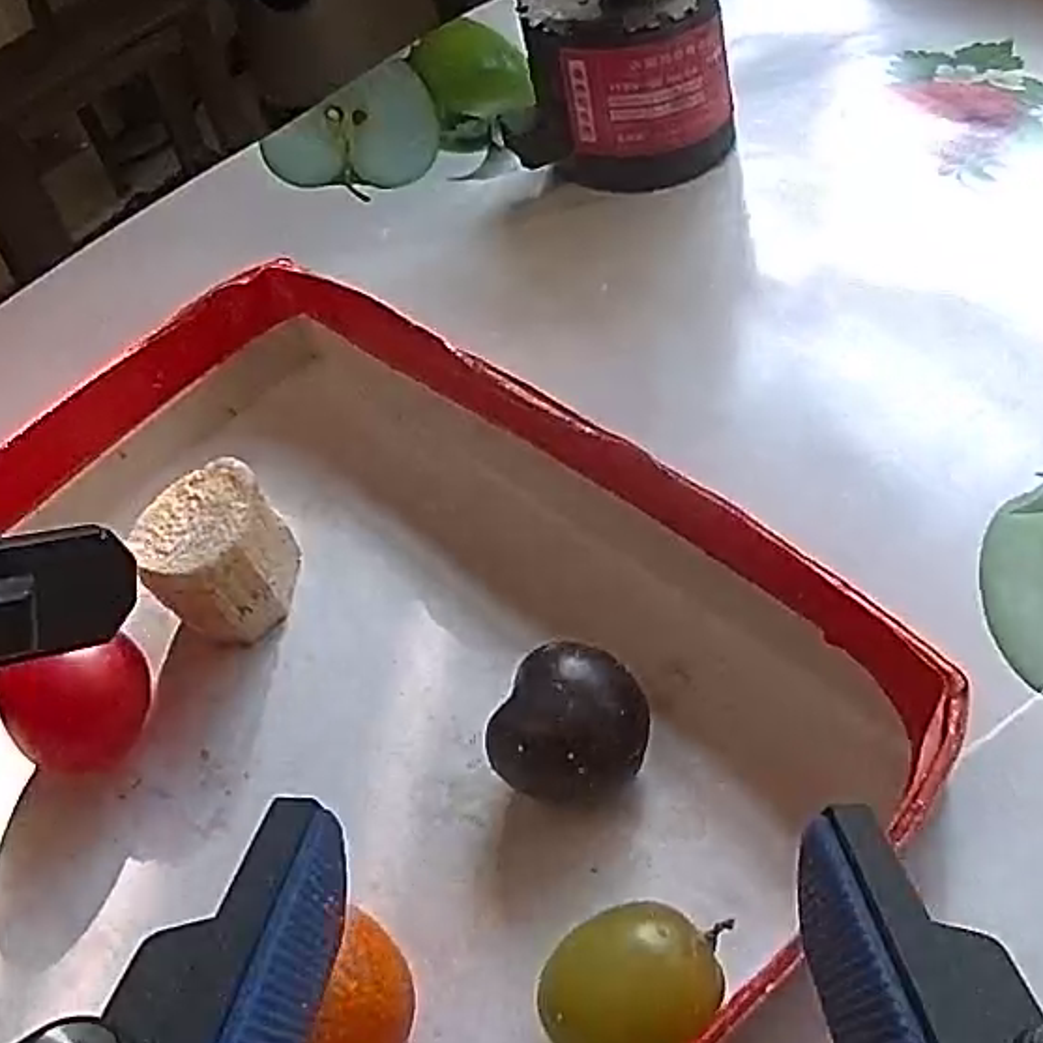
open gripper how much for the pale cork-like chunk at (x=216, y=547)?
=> 3.0 cm
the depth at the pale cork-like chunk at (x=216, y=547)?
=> 21.9 cm
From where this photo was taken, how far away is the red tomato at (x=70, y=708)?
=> 20.9 cm
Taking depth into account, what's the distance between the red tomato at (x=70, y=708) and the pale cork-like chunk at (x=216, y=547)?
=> 4.3 cm
